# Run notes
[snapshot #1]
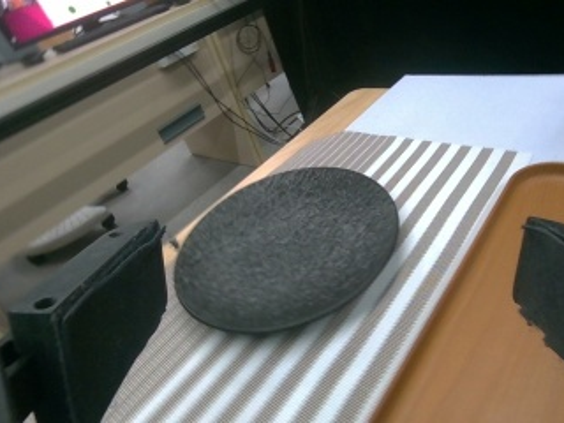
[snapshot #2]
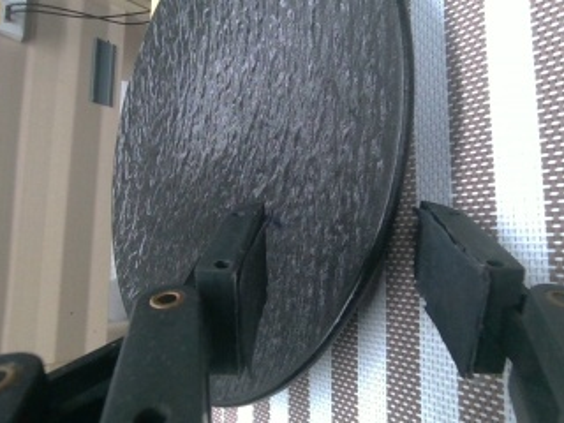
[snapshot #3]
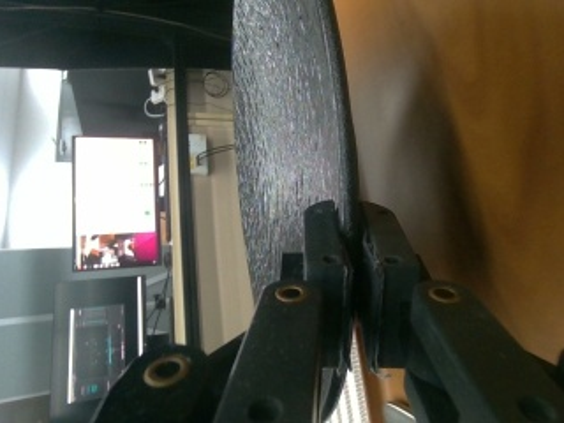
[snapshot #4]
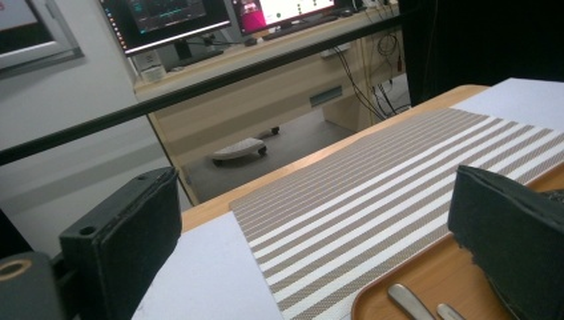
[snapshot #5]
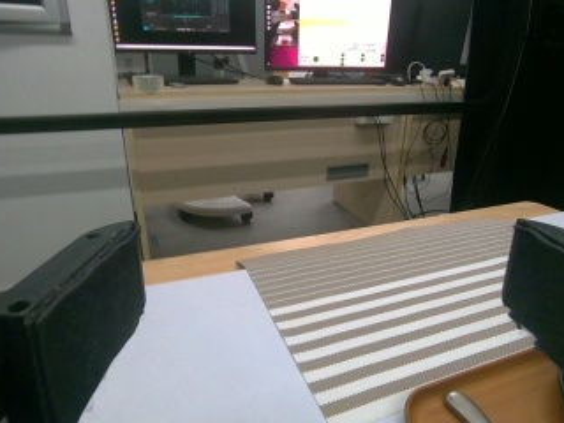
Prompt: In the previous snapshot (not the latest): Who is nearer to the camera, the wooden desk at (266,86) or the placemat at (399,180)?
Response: The placemat.

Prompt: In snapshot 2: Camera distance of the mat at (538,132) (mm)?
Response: ~89 millimetres.

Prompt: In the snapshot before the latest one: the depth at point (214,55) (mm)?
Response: ~1551 millimetres.

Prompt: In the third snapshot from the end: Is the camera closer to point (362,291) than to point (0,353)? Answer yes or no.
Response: Yes.

